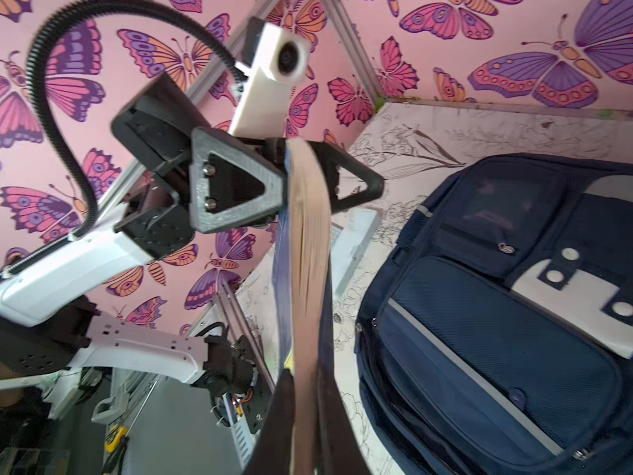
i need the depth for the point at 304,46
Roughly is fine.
About 8 inches.

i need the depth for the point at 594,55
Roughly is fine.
About 17 inches.

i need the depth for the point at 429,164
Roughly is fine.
About 24 inches.

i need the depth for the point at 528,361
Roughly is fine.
About 12 inches.

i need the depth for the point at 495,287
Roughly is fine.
About 14 inches.

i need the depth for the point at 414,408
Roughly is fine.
About 14 inches.

